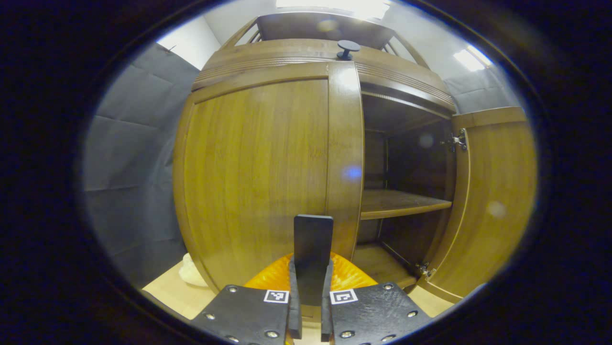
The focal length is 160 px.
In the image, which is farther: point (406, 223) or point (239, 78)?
point (406, 223)

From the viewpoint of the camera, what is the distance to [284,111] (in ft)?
0.56

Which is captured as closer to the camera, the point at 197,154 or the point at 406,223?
the point at 197,154

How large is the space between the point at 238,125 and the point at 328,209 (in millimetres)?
167

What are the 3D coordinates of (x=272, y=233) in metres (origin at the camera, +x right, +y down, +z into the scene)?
(-0.041, 0.081, 0.175)

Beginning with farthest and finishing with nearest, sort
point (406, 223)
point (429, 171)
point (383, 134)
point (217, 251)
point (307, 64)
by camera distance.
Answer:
point (383, 134), point (406, 223), point (429, 171), point (217, 251), point (307, 64)

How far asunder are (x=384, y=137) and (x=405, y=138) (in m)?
0.15

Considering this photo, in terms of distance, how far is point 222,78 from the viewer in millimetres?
207

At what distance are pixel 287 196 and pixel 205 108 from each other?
0.22 metres

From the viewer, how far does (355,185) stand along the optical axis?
15.5 centimetres

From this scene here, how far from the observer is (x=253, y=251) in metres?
0.18

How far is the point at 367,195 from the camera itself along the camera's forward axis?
1.342 feet

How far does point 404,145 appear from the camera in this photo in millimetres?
478

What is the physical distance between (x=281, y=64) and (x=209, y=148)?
0.22m

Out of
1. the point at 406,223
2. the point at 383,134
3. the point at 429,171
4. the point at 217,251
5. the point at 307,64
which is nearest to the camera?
the point at 307,64

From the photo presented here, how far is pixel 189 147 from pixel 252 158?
141 mm

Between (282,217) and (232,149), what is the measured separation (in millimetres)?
120

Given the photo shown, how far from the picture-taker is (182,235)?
8.36 inches

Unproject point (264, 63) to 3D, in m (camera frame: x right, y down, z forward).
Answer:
(-0.079, -0.244, 0.211)

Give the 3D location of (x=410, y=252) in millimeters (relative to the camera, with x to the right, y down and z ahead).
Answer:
(358, 297, 364)

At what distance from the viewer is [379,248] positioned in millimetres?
544

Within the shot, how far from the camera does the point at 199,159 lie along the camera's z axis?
0.654ft

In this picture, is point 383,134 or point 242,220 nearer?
point 242,220
